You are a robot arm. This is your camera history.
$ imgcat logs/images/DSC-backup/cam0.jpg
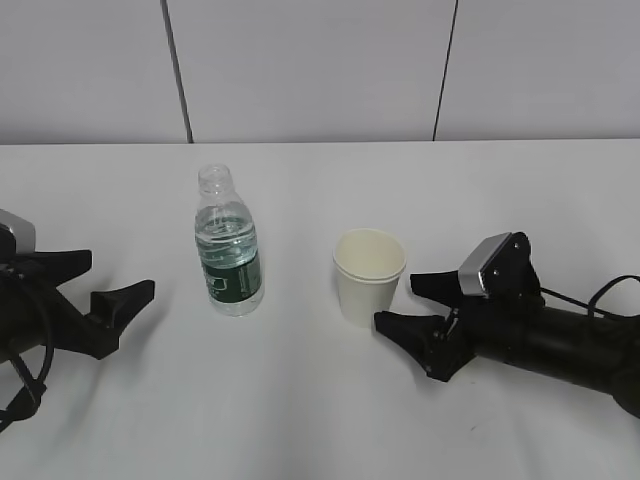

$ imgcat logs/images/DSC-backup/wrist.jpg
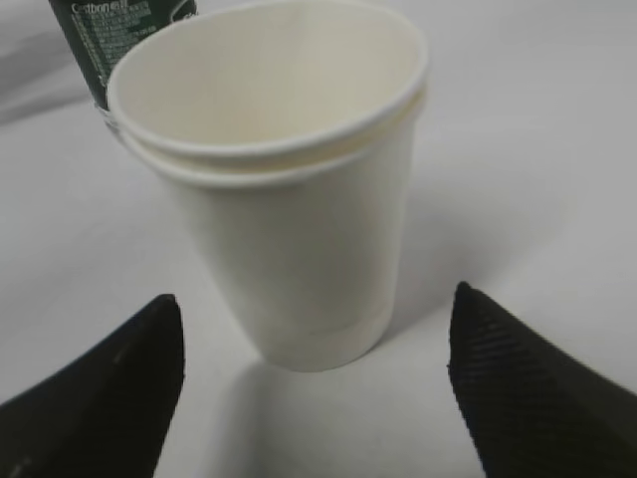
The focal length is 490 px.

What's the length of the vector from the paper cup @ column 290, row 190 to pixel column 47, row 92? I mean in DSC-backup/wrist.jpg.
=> My estimate is 31.4 cm.
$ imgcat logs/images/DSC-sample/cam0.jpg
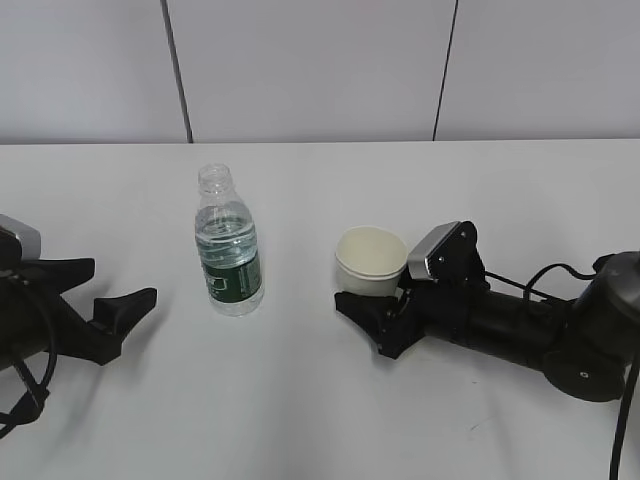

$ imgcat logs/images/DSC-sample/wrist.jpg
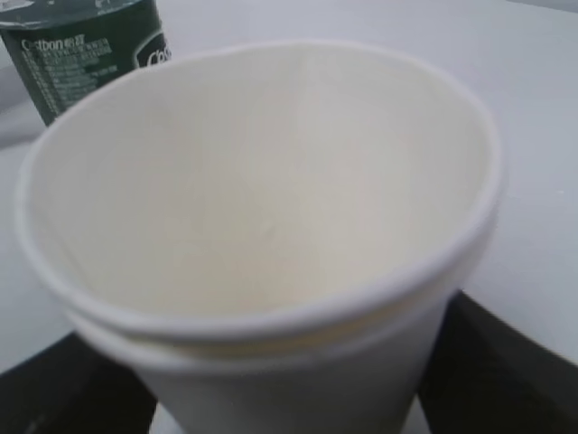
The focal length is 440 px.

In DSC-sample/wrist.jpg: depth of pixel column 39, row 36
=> Pixel column 39, row 36 sits about 15.4 cm away.
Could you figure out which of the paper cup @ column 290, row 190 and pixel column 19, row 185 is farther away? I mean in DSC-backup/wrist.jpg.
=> Pixel column 19, row 185 lies farther out.
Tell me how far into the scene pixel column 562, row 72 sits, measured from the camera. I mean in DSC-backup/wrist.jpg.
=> Its depth is about 26.2 cm.
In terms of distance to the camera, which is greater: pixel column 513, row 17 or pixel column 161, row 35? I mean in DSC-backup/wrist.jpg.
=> Pixel column 513, row 17 is farther.
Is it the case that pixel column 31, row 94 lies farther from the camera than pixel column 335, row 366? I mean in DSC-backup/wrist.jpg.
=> yep
